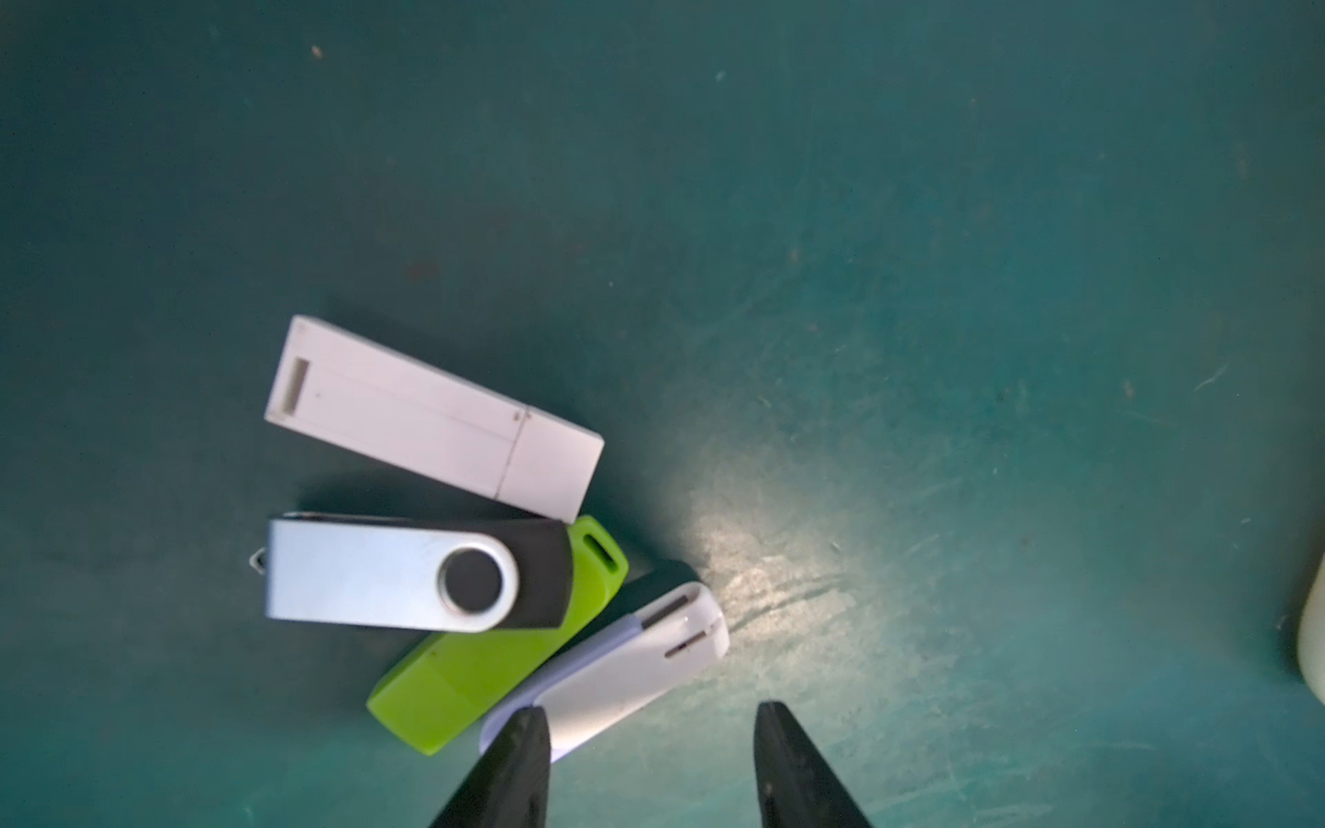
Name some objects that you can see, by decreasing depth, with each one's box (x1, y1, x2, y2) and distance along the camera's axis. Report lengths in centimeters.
1. white plastic object: [480, 582, 729, 762], 10.2 cm
2. green usb drive: [367, 516, 628, 756], 9.4 cm
3. white plastic object: [264, 513, 520, 632], 8.0 cm
4. white plastic object: [265, 316, 604, 523], 8.0 cm

